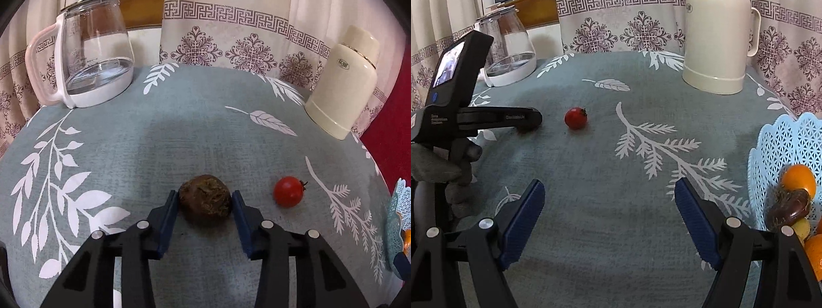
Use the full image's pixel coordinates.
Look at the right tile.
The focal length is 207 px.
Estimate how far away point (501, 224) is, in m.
0.070
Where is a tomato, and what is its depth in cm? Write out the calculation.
Pixel: (576, 118)
Edges: (564, 118), (587, 118)
Size in pixels = 587 - 564 = 23 px
Real size ~ 3.1 cm
Distance = focal length * real size / size in pixels = 207 * 3.1 / 23 = 27.9 cm
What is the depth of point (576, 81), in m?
0.399
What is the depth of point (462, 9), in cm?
51.2
